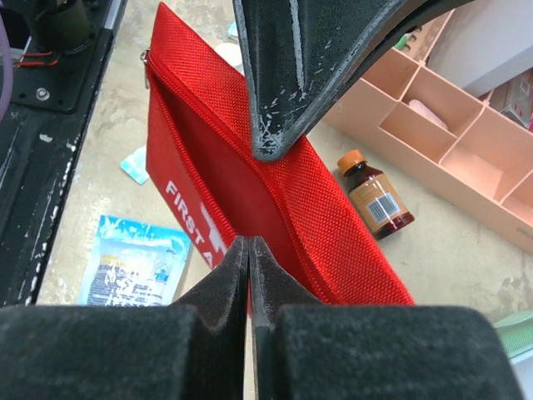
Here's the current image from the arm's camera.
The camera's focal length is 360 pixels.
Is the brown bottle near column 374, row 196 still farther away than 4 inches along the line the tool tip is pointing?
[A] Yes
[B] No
A
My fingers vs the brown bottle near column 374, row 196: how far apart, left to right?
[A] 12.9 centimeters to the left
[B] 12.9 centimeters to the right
B
